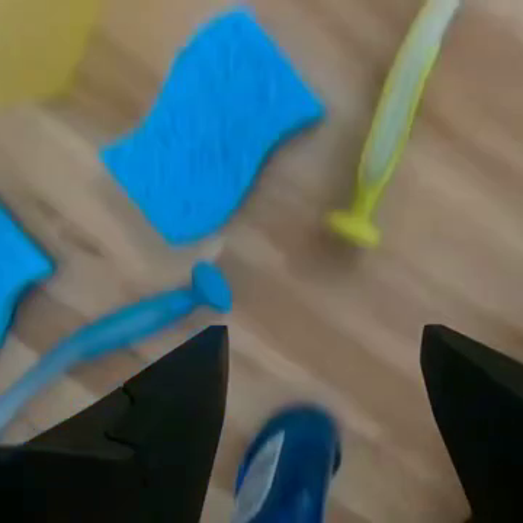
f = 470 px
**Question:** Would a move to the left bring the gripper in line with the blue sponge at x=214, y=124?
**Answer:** Yes

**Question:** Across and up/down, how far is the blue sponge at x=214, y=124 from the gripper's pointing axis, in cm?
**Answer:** Left: 4.7 centimeters, then up: 3.7 centimeters

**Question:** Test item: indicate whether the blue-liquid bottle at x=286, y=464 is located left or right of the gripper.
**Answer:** Left

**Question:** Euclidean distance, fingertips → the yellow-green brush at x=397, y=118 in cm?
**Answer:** 15.1 centimeters

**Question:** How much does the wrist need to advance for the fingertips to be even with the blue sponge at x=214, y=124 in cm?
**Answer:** 14.3 centimeters

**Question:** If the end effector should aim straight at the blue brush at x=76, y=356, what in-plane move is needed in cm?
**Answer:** Left: 13.7 centimeters, then down: 9.6 centimeters

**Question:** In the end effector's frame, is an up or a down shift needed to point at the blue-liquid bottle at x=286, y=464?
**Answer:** Down

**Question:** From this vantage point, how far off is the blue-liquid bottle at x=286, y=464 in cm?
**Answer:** 23.0 centimeters

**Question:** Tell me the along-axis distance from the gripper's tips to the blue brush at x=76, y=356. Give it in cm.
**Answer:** 14.5 centimeters

